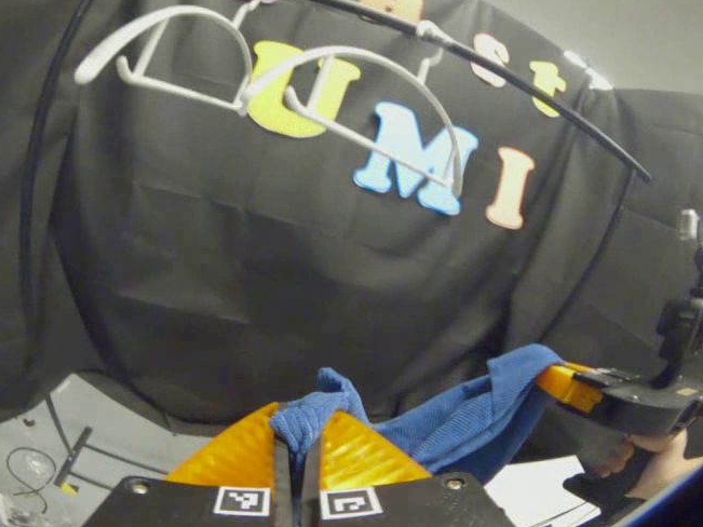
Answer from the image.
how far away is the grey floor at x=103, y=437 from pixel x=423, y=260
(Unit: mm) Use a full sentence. Taking depth into account, pixel x=423, y=260 and the grey floor at x=103, y=437 are 1277 mm apart.
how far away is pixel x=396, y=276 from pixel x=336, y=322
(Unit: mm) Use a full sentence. Taking depth into account, pixel x=336, y=322 and pixel x=396, y=276 are 255 mm apart.
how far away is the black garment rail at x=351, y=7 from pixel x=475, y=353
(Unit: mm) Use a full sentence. Taking depth into account, pixel x=475, y=353 and the black garment rail at x=351, y=7 are 1439 mm apart.
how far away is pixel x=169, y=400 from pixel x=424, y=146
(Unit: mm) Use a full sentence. Taking depth into account, pixel x=424, y=146 and pixel x=169, y=400 are 1342 mm apart.
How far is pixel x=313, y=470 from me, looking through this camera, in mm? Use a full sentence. Relative to the camera, pixel x=313, y=470 sits at a depth of 94 mm.
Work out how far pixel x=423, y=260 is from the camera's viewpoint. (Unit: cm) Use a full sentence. Looking through the camera, pixel x=423, y=260 is about 111.5 cm away.
